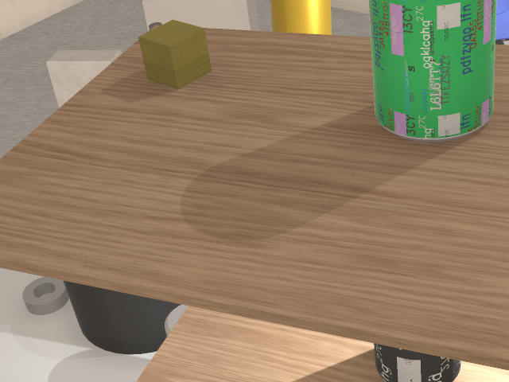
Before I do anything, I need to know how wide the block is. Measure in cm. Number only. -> 4.3
